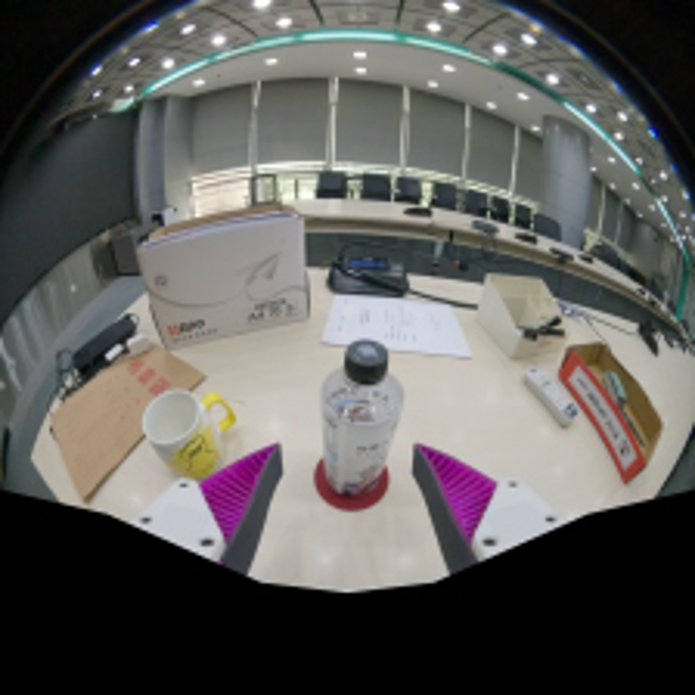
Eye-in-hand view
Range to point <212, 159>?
Measured from the camera, point <212, 159> is 363 centimetres away.

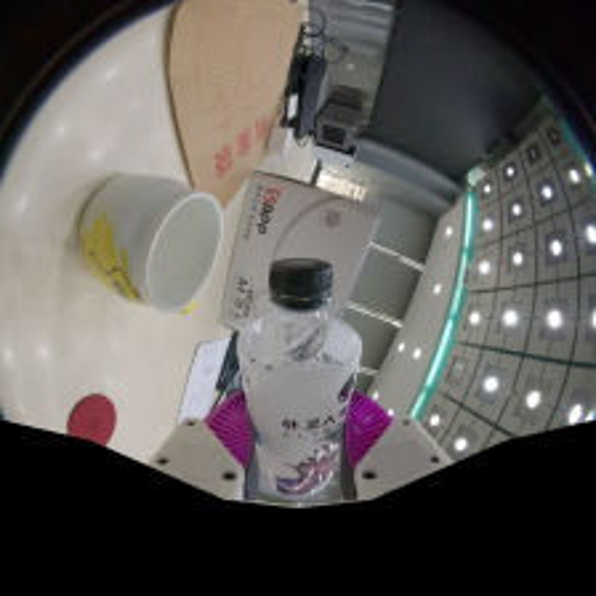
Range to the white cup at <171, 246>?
Measured from the camera, the white cup at <171, 246> is 17 centimetres away.

